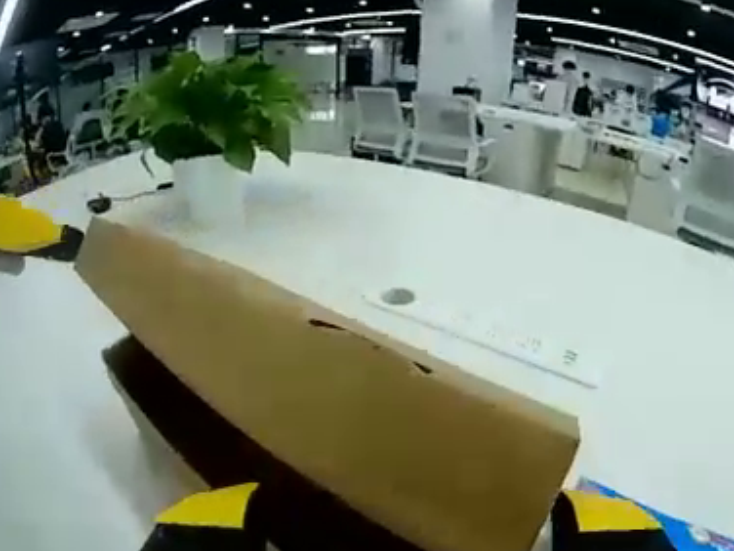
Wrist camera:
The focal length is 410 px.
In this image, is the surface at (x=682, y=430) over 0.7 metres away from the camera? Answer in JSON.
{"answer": false}
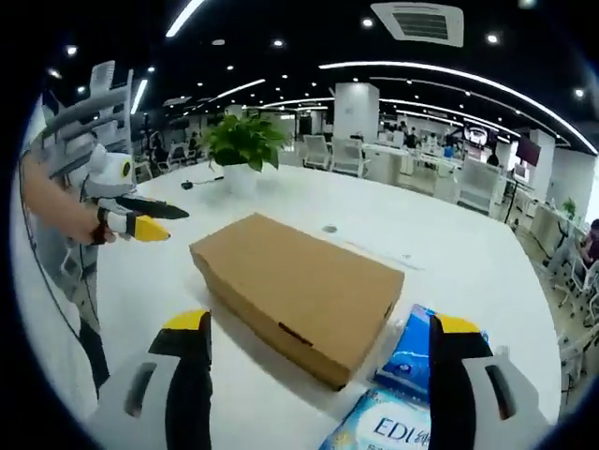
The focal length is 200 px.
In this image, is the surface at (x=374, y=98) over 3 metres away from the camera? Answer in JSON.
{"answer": true}
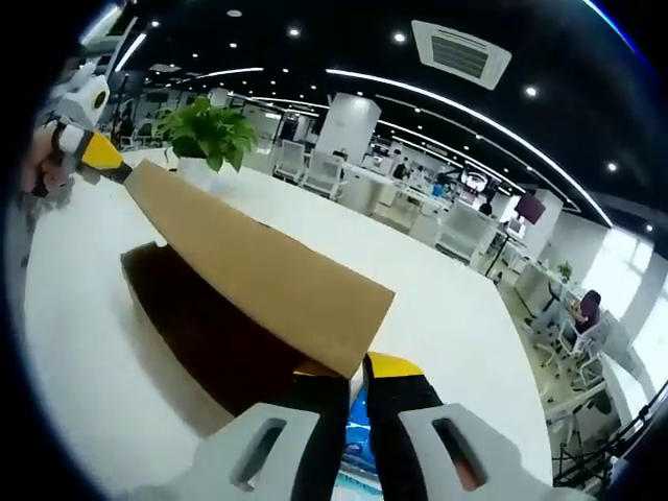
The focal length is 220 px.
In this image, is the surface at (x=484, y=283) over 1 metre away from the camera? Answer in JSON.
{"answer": false}
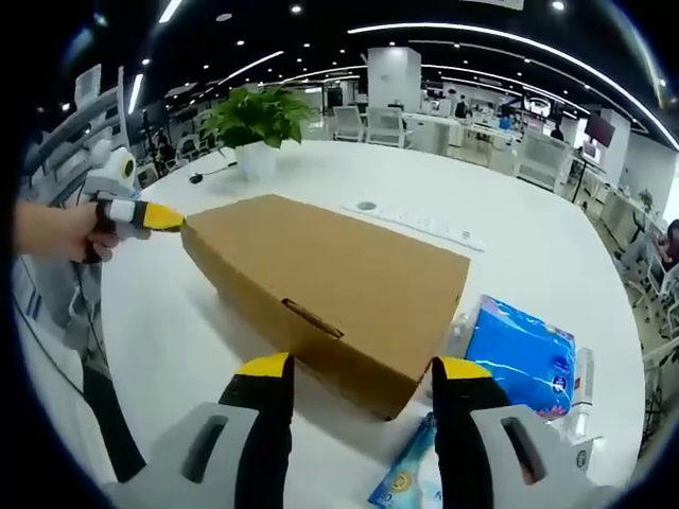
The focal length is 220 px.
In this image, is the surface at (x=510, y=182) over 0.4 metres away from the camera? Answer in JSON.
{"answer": true}
